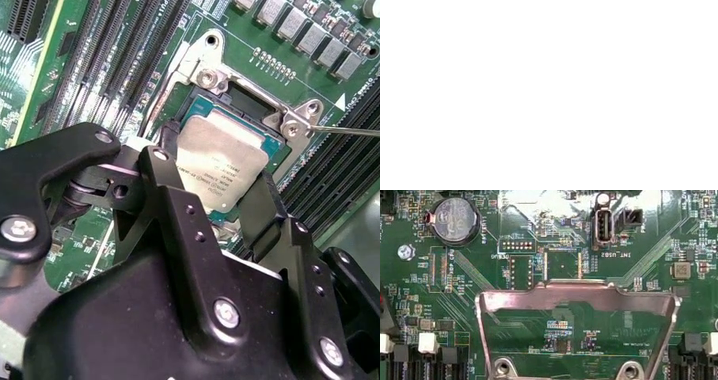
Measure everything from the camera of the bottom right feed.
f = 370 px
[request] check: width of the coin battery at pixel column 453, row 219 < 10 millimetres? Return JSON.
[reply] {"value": false}
